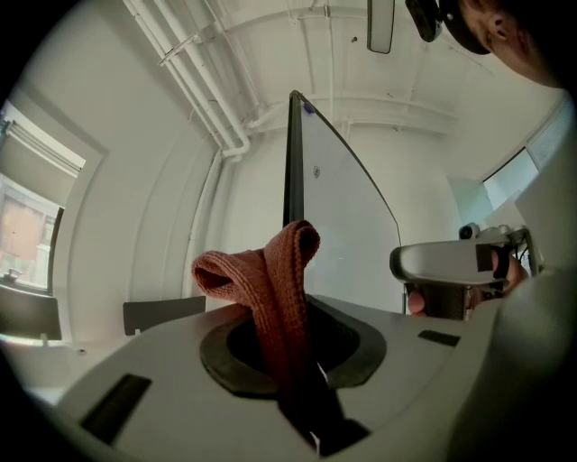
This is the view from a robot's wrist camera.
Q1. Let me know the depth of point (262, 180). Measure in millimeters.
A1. 1748 mm.

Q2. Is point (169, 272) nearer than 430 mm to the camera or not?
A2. Nope.

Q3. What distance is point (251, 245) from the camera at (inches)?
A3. 58.1 in.

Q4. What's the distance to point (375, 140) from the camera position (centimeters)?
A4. 162.9 cm.

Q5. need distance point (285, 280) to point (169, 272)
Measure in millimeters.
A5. 1434 mm.

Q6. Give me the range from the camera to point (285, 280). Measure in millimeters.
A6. 73 mm.

